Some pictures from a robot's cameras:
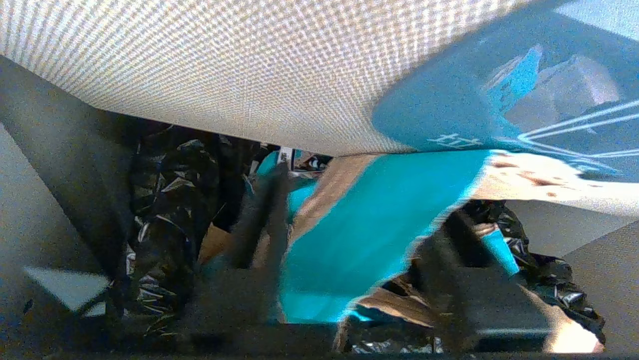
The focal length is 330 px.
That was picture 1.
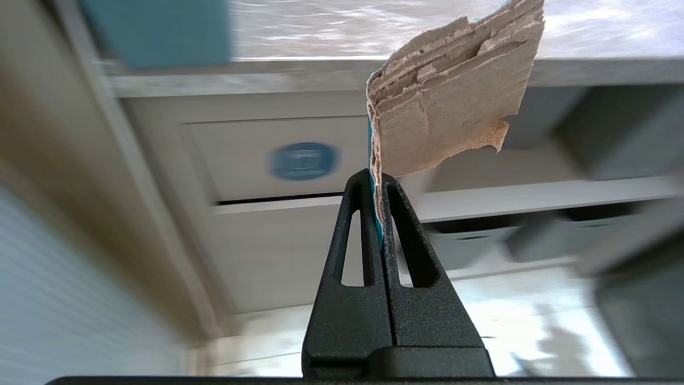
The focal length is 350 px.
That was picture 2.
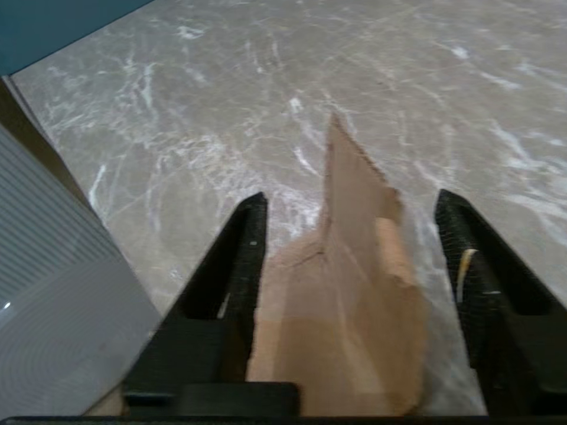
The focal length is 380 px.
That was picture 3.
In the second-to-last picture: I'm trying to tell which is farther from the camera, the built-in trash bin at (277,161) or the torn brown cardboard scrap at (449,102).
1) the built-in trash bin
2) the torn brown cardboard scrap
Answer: 1) the built-in trash bin
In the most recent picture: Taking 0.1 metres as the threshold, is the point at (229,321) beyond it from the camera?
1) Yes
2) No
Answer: 2) No
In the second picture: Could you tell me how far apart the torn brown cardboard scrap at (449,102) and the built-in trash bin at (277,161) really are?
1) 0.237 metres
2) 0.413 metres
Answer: 2) 0.413 metres
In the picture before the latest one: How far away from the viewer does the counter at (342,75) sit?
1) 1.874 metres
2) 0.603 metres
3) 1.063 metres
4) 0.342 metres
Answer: 4) 0.342 metres
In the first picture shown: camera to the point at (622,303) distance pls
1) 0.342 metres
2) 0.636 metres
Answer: 1) 0.342 metres
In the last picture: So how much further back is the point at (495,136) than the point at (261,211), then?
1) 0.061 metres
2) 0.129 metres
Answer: 1) 0.061 metres
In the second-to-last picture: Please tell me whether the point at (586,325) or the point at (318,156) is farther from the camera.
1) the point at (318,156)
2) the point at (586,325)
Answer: 2) the point at (586,325)
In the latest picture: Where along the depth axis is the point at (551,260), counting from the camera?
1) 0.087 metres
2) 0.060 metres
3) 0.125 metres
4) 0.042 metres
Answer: 3) 0.125 metres
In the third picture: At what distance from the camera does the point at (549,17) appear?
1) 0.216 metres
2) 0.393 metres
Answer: 1) 0.216 metres
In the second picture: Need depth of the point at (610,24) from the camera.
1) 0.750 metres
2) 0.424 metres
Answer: 2) 0.424 metres
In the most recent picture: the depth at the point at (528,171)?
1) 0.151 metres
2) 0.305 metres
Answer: 1) 0.151 metres
